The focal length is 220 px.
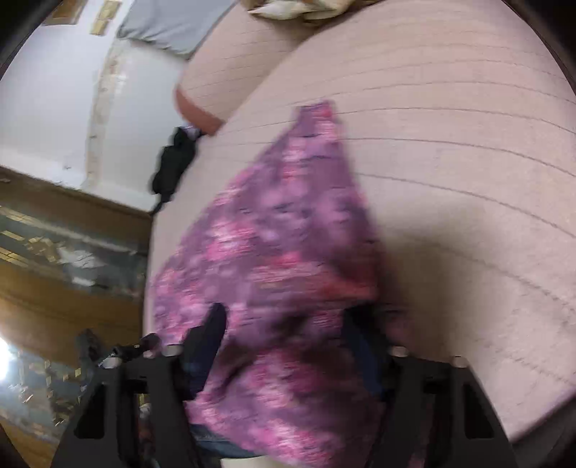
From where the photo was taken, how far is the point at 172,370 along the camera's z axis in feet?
0.206

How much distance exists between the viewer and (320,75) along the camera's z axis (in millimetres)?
199

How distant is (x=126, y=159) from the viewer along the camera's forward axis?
2.917 ft

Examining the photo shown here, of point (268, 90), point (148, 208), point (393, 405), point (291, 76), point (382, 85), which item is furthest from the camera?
point (148, 208)

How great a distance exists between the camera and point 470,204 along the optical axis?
0.225ft

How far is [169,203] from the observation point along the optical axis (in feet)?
2.351

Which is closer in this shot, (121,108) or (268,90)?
(268,90)

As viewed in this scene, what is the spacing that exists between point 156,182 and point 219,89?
0.396m

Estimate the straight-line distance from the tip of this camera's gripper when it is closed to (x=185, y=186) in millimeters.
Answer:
577

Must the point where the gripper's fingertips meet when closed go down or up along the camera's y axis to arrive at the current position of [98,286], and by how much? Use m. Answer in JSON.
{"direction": "down", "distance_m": 0.171}

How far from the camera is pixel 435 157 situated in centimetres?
8.5

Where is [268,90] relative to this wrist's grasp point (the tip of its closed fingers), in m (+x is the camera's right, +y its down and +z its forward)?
(-0.029, -0.330, 0.203)

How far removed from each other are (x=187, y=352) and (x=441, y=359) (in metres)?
0.102

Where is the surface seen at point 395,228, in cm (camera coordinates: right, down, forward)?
(5.5, -1.0, 9.8)

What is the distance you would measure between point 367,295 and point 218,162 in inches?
15.06

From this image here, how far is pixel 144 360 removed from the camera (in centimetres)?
6.3

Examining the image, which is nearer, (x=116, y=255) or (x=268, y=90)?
(x=268, y=90)

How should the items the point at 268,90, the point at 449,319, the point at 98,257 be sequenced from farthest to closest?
the point at 98,257 → the point at 268,90 → the point at 449,319

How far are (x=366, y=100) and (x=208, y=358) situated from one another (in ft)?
0.644

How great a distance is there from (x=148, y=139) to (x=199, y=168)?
0.605m

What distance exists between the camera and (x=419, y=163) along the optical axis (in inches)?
3.63

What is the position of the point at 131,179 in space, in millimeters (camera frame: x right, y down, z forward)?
(-897, -404, 1022)

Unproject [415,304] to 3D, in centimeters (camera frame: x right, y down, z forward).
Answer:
(5.7, 2.4, 8.1)

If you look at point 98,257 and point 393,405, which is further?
point 98,257

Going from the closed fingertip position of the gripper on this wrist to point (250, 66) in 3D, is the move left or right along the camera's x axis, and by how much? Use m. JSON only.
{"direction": "left", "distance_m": 0.083}

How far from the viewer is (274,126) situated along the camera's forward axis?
0.244 m

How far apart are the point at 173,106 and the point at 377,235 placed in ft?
3.239
